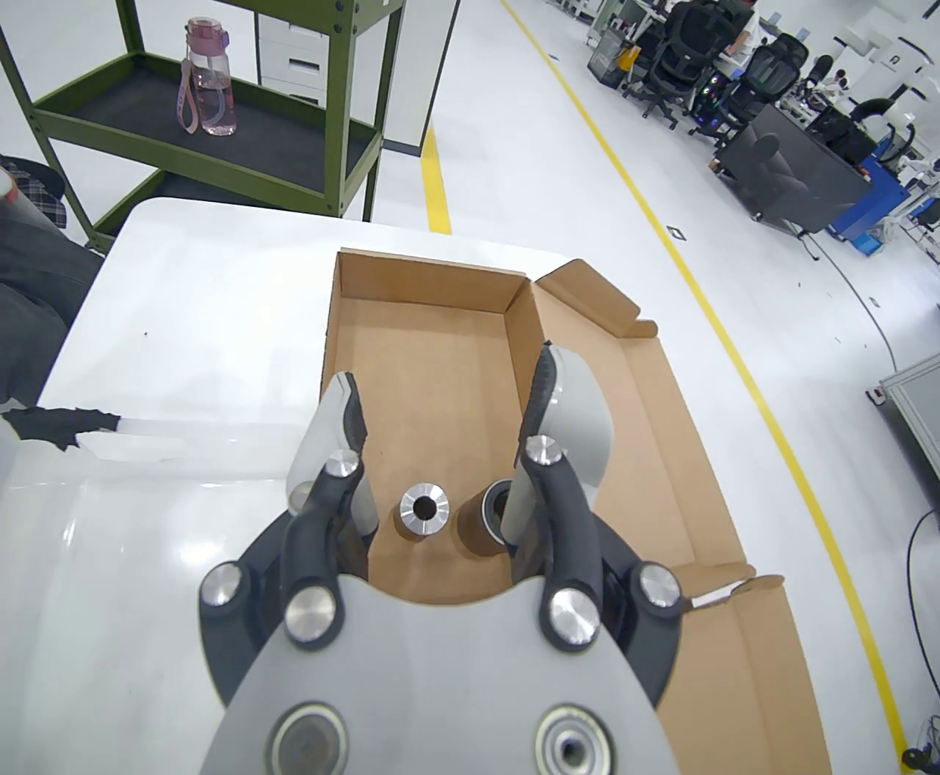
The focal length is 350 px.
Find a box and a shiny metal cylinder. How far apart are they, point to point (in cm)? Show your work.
Box: pixel (442, 346), depth ≈ 41.0 cm
Shiny metal cylinder: pixel (422, 509), depth ≈ 27.8 cm
Gap in the image plane ≈ 14.0 cm
Depth gap = 41.0 - 27.8 = 13.2 cm
Straight-line distance = sqrt(gap in the image plane^2 + depth gap^2) = sqrt(14.0^2 + 13.2^2) = 19.2 cm
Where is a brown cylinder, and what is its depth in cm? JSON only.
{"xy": [481, 515], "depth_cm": 26.4}
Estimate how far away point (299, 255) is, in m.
0.425
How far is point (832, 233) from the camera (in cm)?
362.5
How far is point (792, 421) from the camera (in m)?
1.581
